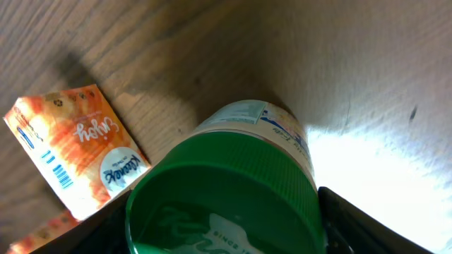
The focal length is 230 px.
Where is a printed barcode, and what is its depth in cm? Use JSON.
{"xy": [63, 177], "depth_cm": 13.0}
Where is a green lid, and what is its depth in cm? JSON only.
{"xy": [224, 173], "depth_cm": 6.3}
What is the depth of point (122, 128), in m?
0.167
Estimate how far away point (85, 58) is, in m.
0.163
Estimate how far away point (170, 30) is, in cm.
14.0
